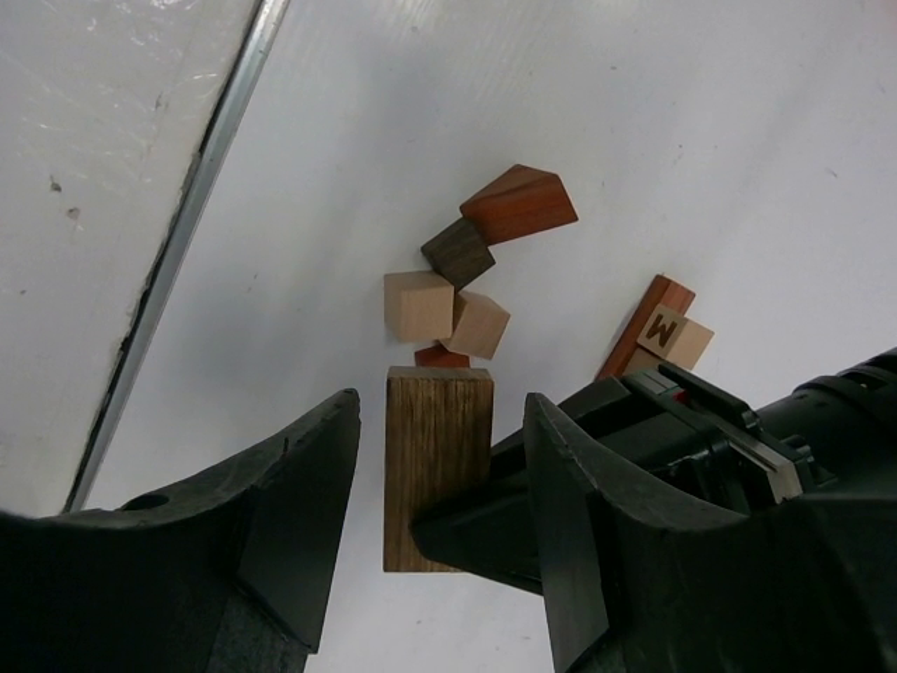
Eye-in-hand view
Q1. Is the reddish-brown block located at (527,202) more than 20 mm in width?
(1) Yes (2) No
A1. 1

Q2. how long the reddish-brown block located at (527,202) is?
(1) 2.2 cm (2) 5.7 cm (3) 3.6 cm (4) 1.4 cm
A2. 2

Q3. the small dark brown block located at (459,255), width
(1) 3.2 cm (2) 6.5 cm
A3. 1

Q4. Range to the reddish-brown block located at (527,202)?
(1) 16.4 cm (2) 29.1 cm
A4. 2

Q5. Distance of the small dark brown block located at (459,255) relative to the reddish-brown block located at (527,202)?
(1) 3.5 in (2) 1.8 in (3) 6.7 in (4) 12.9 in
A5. 2

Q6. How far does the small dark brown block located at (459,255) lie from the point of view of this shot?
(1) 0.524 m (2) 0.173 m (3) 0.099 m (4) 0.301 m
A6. 4

